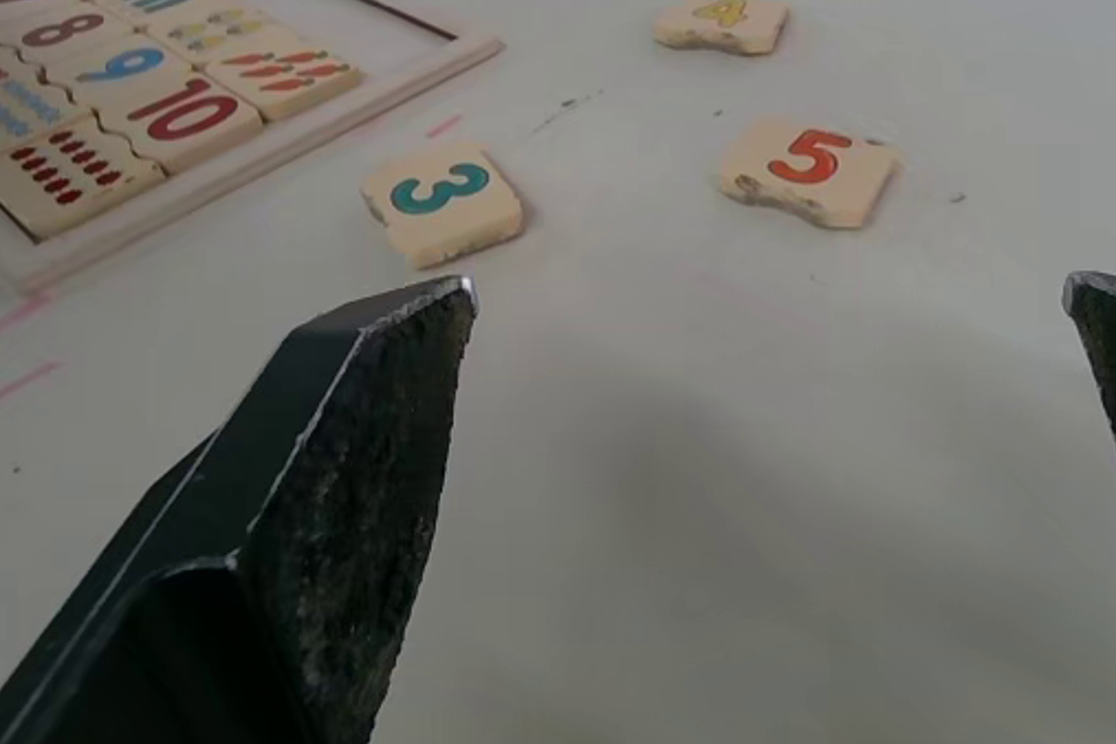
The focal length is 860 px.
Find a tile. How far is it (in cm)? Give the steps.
Position in the image: (445, 203)
Edge pixels: (385, 224), (507, 180)
Size in pixels = √((507 − 385)² + (224 − 180)²) = 130 px
Physical size ≈ 2.7 cm
Distance = focal length × physical size / size in pixels = 860 × 2.7 / 130 = 17.9 cm
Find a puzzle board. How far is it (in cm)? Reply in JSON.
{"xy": [406, 45], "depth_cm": 24.4}
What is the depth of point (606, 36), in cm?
24.6
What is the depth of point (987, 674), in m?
0.107
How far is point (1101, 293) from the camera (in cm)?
9.1
